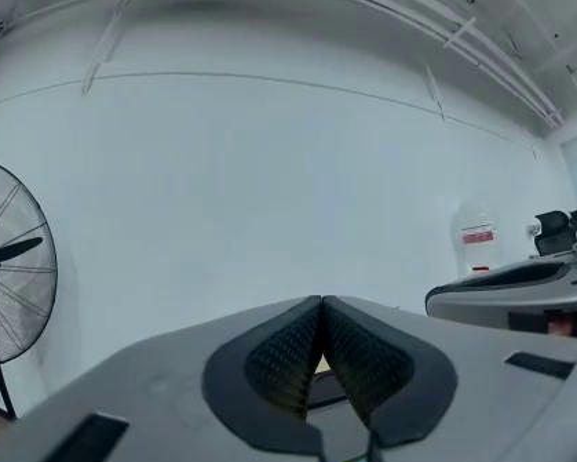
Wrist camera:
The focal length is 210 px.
am i right that pixel (384, 61) is further from camera than pixel (273, 280)
True or false?
True.
So how far away from us is pixel (254, 196) in this picture (cm)?
That's 91.2 cm.
From where the camera stands, is pixel (386, 262) or pixel (139, 277) closer?
That's pixel (139, 277).
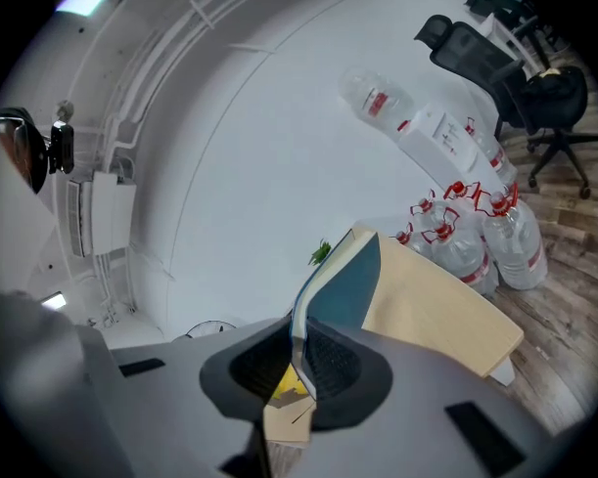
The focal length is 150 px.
am i right that pixel (352, 179) is further from camera than pixel (219, 239)
True or false?
False.
So how far away from us is pixel (221, 184) in this picture (cm)?
That's 107.6 cm.
From where the camera stands, is pixel (292, 294) or pixel (302, 161) closer?
That's pixel (302, 161).
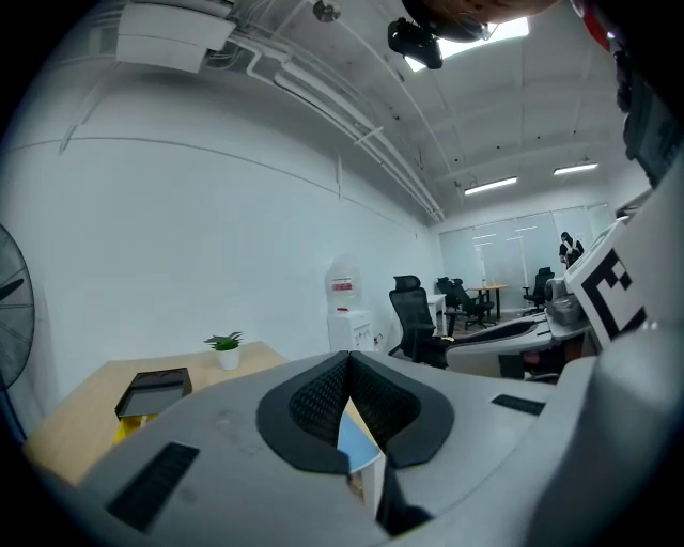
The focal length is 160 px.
am i right that pixel (325, 181) is further from camera than pixel (472, 143)
True or false?
False.
So how far away from us is pixel (454, 332) in this picture (cm)?
That's 251.6 cm.
From where the camera stands, is pixel (385, 215) or pixel (422, 202) closer?
That's pixel (385, 215).
